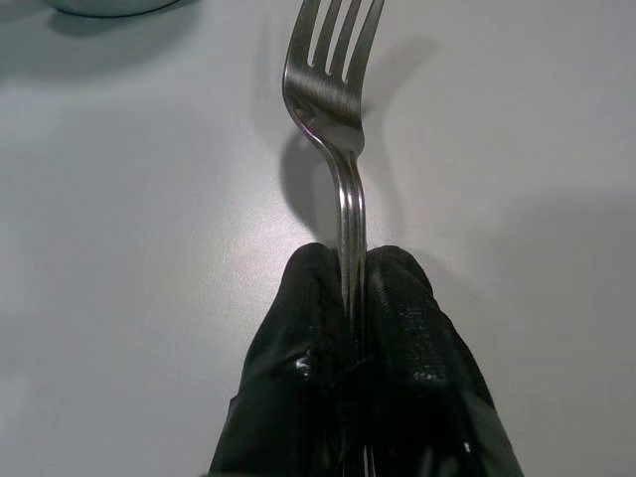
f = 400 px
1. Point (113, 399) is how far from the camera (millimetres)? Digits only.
101
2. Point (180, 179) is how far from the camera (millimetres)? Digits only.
125
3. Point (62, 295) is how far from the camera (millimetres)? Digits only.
112
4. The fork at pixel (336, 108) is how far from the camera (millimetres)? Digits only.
106
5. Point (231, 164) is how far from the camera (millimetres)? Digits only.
127
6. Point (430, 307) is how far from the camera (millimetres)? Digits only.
70
